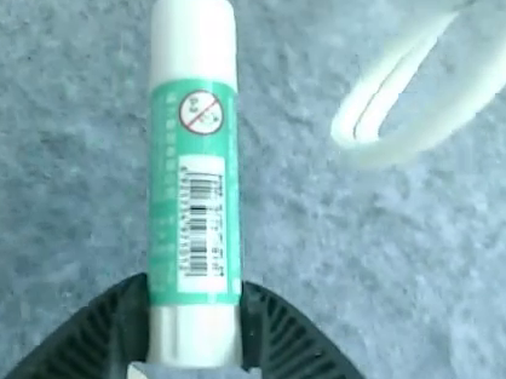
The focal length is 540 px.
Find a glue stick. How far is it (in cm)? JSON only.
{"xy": [195, 275], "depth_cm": 11.7}
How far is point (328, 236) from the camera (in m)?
0.18
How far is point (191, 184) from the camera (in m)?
0.12
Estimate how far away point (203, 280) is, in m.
0.12
